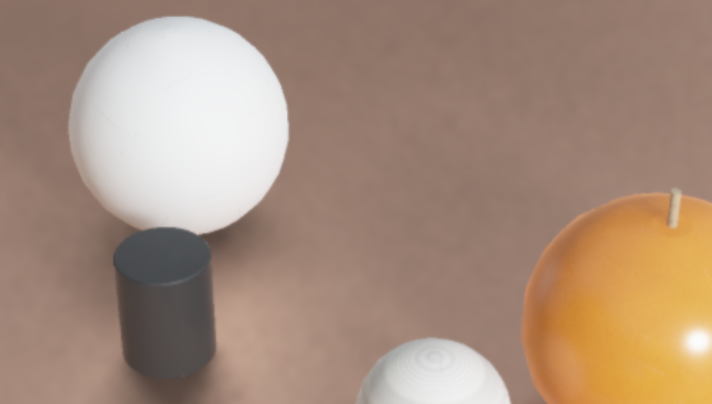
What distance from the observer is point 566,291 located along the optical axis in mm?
437

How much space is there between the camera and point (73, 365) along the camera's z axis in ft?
1.623

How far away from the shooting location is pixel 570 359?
1.424 feet

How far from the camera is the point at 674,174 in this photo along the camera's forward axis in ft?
1.879

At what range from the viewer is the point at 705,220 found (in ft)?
1.450

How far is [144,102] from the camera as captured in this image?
0.502 m

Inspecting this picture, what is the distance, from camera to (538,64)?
2.067ft

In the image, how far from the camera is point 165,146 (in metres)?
0.502

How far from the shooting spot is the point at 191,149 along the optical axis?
50.3 centimetres
